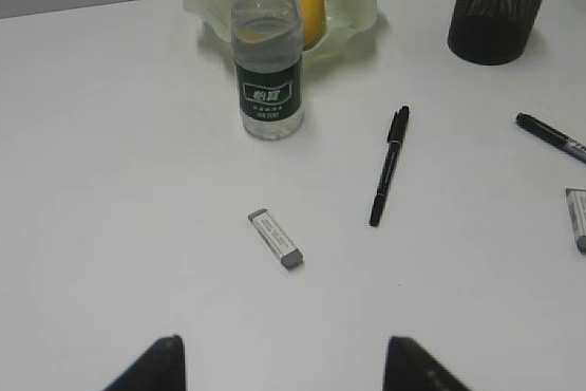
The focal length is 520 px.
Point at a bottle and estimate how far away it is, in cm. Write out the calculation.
Location: (267, 29)
Opposite edges: (237, 69), (300, 69)
Size in pixels = 300 − 237 = 63 px
Physical size ≈ 5.3 cm
Distance from the camera = focal length × physical size ÷ size in pixels = 520 × 5.3 ÷ 63 = 43.7 cm
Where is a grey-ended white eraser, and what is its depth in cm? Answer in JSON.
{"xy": [580, 200], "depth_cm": 41.3}
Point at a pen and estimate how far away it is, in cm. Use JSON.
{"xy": [396, 132], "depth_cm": 46.9}
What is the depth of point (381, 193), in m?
0.430
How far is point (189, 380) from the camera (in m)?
0.352
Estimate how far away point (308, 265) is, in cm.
40.1
